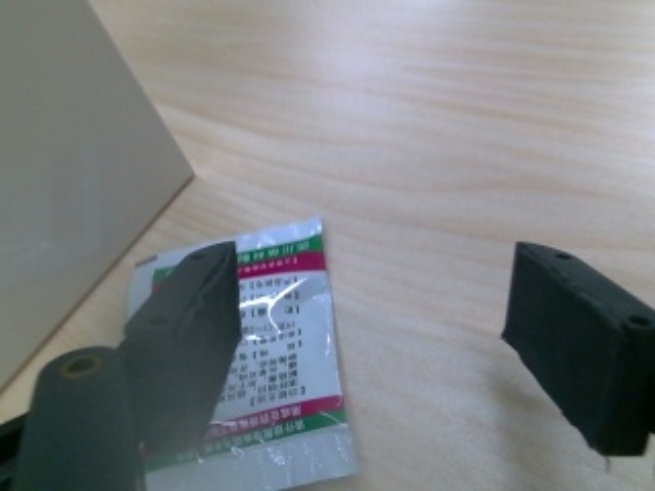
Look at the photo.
As for the point at (527, 422) and the point at (15, 228), the farther away is the point at (15, 228).
Looking at the point at (46, 279) and the point at (281, 158), the one further back is the point at (281, 158).
The distance between the lens and the point at (19, 221) is 0.131 metres.
Out of the point at (146, 62) and the point at (273, 156), closest to the camera is the point at (273, 156).
The estimated distance from the point at (46, 279) to the point at (527, 422) is 0.149 metres.
From the point at (146, 62) to the point at (281, 158) it is 0.120 metres.
The straight-line distance between the point at (15, 228) and the point at (19, 221) is 0.002 metres.
